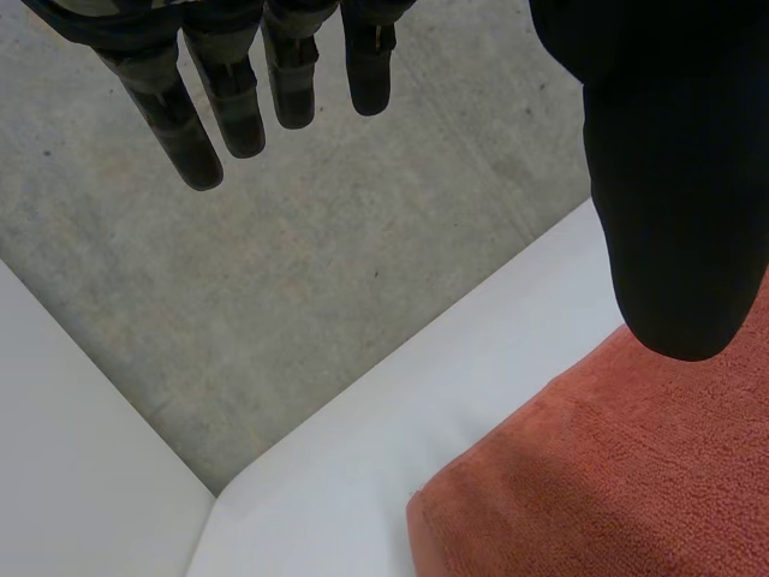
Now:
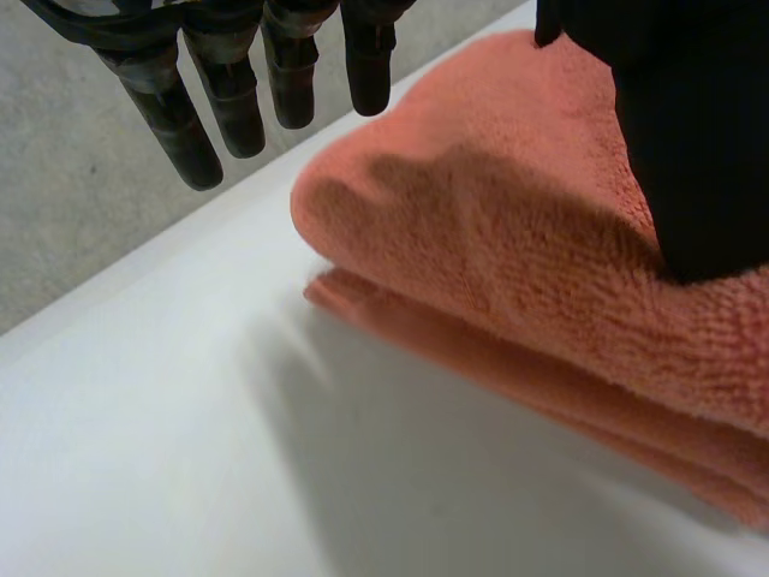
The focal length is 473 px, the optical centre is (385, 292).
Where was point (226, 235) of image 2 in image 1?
[516, 318]
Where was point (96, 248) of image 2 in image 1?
[377, 341]
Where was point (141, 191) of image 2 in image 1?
[412, 289]
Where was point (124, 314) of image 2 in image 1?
[441, 394]
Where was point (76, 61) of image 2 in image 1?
[367, 190]
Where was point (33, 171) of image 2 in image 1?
[334, 280]
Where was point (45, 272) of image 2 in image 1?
[338, 363]
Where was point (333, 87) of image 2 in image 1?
[573, 175]
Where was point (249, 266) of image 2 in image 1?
[570, 342]
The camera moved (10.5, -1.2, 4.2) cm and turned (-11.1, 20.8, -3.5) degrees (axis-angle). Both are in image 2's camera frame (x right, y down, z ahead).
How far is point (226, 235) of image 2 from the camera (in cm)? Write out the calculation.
Match in image 1: (516, 318)
Lens distortion: small
With the camera's turn undone = (516, 318) rotated by (11.1, -20.8, 3.5) degrees = (342, 228)
Parallax in x = 342 - 226 = 116 px
Pixels from centre = 342 - 385 = -43 px
Depth = (focal length * move right - pixels from centre * move ahead) / parallax = (473 * 10.5 - (-43) * 4.2) / 116 = (4966.5 - (-180.6)) / 116 = 5147.1 / 116 = 44.4 cm
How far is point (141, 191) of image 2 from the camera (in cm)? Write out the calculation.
Match in image 1: (412, 289)
Lens distortion: small
With the camera's turn undone = (412, 289) rotated by (11.1, -20.8, 3.5) degrees = (237, 189)
Parallax in x = 237 - 141 = 96 px
Pixels from centre = 237 - 385 = -148 px
Depth = (focal length * move right - pixels from centre * move ahead) / parallax = (473 * 10.5 - (-148) * 4.2) / 96 = (4966.5 - (-621.6)) / 96 = 5588.1 / 96 = 58.2 cm
